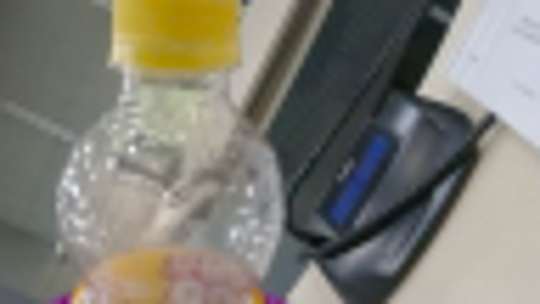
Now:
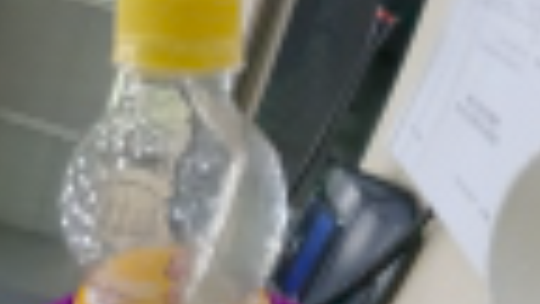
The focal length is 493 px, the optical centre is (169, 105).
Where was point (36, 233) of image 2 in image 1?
[22, 229]
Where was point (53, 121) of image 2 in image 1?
[56, 120]
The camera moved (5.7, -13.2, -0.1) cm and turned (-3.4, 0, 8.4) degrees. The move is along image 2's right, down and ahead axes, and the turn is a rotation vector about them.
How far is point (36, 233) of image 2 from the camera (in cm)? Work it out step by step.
Same point in image 1: (22, 229)
Lens distortion: too large to triangulate
Depth by eye: about 516.4 cm
